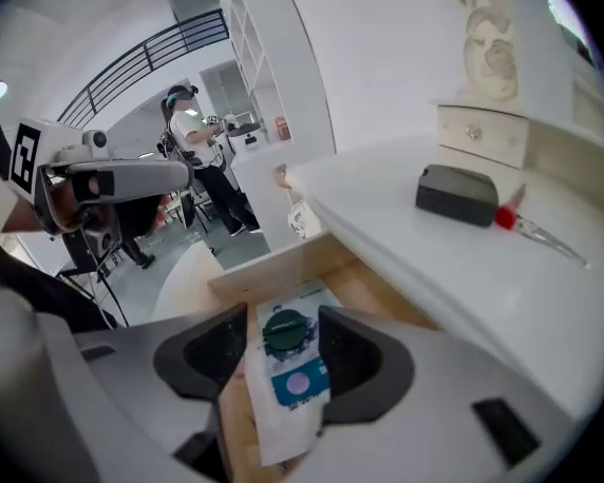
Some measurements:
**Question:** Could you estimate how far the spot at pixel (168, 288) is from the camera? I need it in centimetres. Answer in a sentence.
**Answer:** Looking through the camera, the spot at pixel (168, 288) is about 16.4 cm away.

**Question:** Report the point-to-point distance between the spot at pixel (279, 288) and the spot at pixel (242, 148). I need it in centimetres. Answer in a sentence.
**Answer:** From the spot at pixel (279, 288) to the spot at pixel (242, 148) it is 234.6 cm.

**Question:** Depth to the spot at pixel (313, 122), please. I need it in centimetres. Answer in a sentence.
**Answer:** The distance between the camera and the spot at pixel (313, 122) comes out to 74.2 cm.

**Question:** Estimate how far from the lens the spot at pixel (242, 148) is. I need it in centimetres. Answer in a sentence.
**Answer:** From where the picture was taken, the spot at pixel (242, 148) is about 194.4 cm away.

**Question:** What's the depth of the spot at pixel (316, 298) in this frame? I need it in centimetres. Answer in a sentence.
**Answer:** Along the camera's viewing axis, the spot at pixel (316, 298) is 22.5 cm out.

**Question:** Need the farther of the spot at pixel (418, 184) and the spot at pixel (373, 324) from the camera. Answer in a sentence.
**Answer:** Between the spot at pixel (418, 184) and the spot at pixel (373, 324), the one lying at greater depth is the spot at pixel (418, 184).

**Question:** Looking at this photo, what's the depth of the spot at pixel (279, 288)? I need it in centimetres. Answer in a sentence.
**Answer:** As far as I can tell, the spot at pixel (279, 288) is 24.3 cm from the camera.

